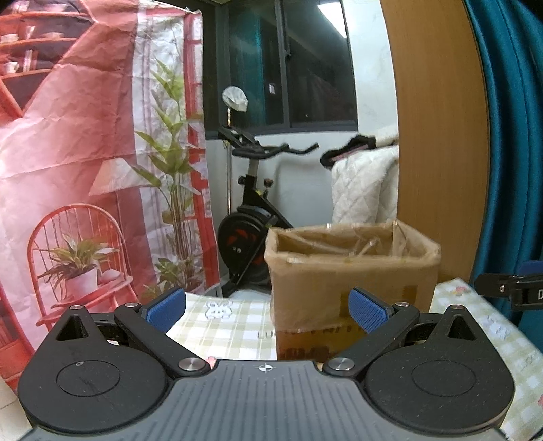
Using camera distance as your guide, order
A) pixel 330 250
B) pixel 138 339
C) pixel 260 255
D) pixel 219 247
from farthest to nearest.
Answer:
pixel 219 247
pixel 260 255
pixel 330 250
pixel 138 339

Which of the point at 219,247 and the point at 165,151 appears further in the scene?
the point at 219,247

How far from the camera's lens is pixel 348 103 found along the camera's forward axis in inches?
55.02

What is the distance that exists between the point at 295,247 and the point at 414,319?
492mm

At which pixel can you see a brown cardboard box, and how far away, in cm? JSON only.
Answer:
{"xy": [349, 271], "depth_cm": 35.8}

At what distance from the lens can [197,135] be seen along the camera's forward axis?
1.118 m

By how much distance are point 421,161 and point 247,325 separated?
0.686 m

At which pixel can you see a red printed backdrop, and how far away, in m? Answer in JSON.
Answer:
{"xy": [85, 135], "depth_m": 0.661}

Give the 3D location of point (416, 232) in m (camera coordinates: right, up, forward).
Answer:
(0.294, -0.005, 0.453)

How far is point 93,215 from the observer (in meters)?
0.744

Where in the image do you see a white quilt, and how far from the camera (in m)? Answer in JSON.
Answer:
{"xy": [367, 187], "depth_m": 0.897}

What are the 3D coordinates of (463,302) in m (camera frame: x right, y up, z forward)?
(0.545, -0.205, 0.543)

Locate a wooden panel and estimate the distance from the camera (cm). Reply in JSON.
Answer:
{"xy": [437, 135], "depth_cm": 61.2}

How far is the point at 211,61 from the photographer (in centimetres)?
163.0

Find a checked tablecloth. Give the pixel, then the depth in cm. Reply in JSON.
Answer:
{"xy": [230, 325], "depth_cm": 57.2}

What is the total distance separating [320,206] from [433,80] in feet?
3.472

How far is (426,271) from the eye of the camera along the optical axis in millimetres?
353

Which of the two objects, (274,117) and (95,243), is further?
(274,117)

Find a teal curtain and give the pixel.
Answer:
[509, 135]

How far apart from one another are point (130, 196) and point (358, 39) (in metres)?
1.488

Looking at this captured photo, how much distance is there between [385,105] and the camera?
3.869ft

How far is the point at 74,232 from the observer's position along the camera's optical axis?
2.232ft

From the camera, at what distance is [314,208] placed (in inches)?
62.12
